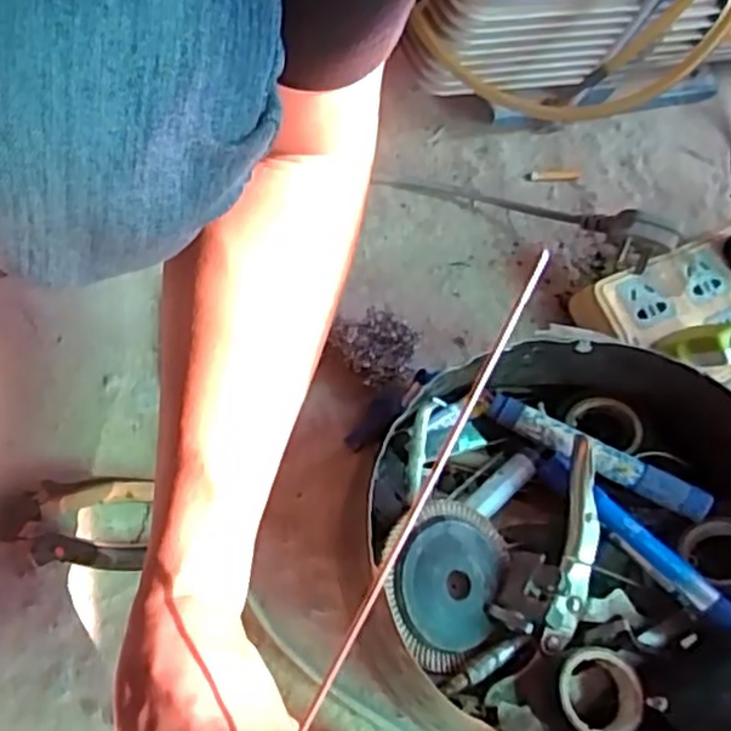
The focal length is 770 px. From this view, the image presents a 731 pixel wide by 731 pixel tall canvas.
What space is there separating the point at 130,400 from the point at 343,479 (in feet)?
0.495

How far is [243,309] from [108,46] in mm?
177

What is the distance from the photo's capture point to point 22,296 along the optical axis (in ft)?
1.690

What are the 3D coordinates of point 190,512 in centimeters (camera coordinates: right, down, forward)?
(-8.0, 6.6, 33.1)

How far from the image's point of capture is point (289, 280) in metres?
0.363

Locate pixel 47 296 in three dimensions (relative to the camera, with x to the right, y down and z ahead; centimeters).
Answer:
(-23.2, -5.0, 52.0)

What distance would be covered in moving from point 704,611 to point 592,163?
364 mm

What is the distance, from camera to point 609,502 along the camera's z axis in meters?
0.491

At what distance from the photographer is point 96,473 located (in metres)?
0.472

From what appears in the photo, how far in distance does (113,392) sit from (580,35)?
41.8 centimetres

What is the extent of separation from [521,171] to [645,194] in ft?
0.326

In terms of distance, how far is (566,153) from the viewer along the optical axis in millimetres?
675

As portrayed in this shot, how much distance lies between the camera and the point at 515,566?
0.465 meters

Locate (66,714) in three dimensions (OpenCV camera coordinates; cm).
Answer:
(-17.3, 20.1, 40.8)

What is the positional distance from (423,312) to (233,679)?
0.329 metres

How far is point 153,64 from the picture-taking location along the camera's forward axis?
19.3cm

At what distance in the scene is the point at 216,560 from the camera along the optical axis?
333 millimetres

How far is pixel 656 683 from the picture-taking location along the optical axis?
447 mm
